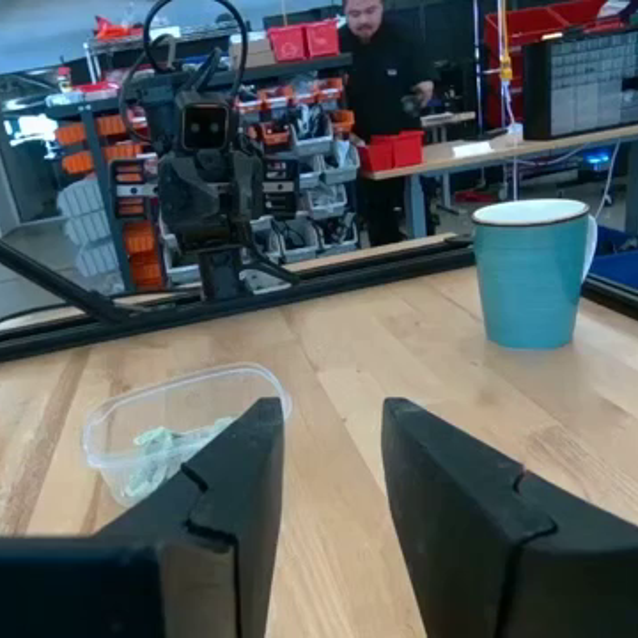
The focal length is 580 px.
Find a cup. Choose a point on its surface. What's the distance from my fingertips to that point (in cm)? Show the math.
Where the fingertips would meet: at (329, 418), depth ~ 10.9 cm
Cup: at (537, 233), depth ~ 46.5 cm
Forward = object depth - fingertip depth = 46.5 - 10.9 = 35.6 cm
Right of the fingertips ~ 20.5 cm
Down from the fingertips ~ -9.0 cm
Total distance = sqrt(forward**2 + right**2 + down**2) = sqrt(35.6**2 + 20.5**2 + (-9.0)**2) = 42.1 cm
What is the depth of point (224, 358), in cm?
59.6
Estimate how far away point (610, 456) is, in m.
0.36
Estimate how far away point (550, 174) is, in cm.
386.8
